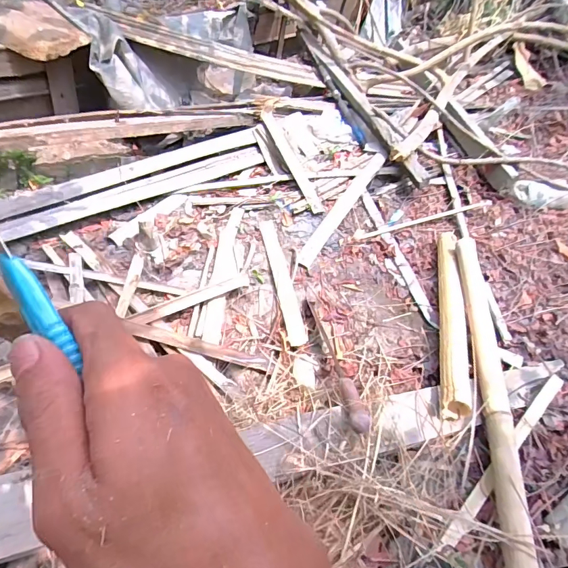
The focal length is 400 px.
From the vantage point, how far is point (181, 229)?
1174mm

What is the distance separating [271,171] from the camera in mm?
1367

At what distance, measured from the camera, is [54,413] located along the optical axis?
12.8 centimetres

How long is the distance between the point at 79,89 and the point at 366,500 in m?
1.534

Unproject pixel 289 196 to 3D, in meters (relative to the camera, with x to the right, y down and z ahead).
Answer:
(0.018, -0.274, 1.248)

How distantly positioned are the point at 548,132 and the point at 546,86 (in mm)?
453

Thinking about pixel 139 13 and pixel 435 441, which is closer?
pixel 435 441

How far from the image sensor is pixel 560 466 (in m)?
0.767

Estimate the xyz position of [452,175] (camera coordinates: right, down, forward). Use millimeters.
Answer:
(634, -408, 1499)

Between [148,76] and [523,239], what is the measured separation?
55.64 inches

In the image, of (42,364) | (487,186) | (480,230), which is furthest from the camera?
(487,186)

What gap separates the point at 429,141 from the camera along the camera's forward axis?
5.443 feet

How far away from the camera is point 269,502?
13.9cm

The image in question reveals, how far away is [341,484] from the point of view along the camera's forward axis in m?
0.691

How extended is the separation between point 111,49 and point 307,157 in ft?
2.344

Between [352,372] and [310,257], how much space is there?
370 millimetres

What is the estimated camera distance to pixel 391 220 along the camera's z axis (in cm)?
128.1

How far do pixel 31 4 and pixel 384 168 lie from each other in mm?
1238

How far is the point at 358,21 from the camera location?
2.307 metres

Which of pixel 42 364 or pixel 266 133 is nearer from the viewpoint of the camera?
pixel 42 364

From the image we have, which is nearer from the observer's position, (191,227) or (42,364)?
(42,364)

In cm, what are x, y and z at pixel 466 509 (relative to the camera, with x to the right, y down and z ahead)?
(33.0, 40.9, 72.3)

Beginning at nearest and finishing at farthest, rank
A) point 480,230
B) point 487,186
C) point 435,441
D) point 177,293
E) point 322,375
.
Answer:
1. point 435,441
2. point 322,375
3. point 177,293
4. point 480,230
5. point 487,186
